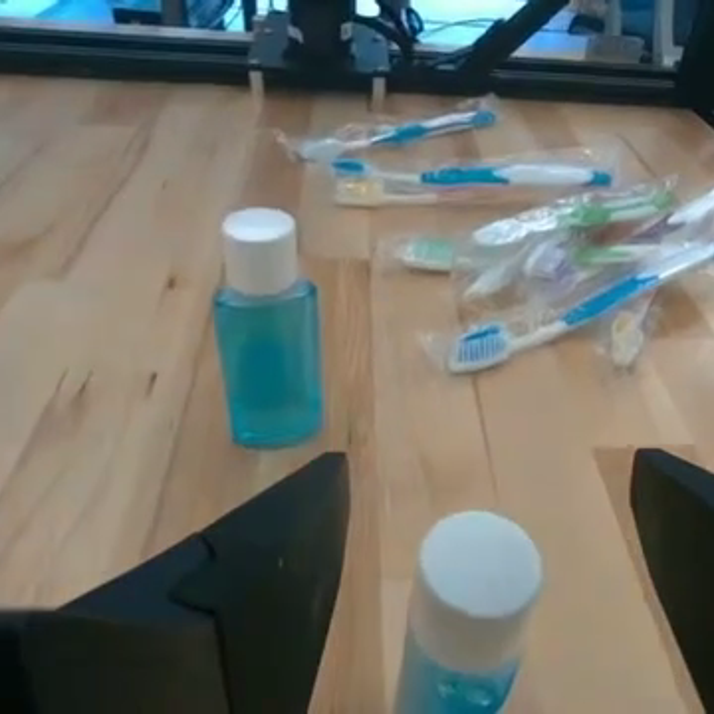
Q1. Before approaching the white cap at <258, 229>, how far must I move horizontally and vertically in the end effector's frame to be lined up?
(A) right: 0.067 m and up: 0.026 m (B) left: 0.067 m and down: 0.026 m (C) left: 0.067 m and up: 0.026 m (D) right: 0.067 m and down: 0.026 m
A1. C

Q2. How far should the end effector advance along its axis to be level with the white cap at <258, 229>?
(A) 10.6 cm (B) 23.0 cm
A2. A

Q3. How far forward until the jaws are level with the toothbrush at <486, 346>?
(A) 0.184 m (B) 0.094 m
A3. A

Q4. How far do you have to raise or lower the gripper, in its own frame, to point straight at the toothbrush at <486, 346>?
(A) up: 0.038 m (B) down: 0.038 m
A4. B

